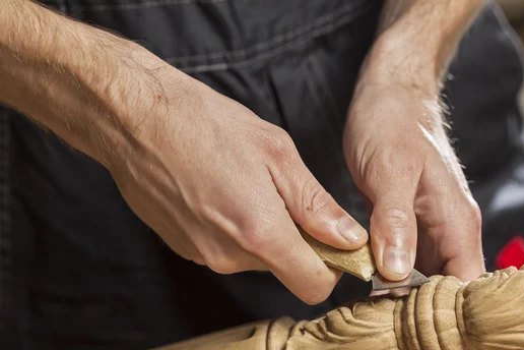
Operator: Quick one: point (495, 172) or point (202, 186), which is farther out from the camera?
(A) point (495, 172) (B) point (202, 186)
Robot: (A)
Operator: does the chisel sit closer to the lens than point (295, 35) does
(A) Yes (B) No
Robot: (A)
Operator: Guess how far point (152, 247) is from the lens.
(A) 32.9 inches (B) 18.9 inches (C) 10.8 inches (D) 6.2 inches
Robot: (A)
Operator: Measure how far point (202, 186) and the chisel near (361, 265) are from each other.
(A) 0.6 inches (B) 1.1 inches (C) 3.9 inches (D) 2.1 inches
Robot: (C)
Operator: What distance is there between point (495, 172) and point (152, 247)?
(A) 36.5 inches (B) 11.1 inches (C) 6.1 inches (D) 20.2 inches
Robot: (B)
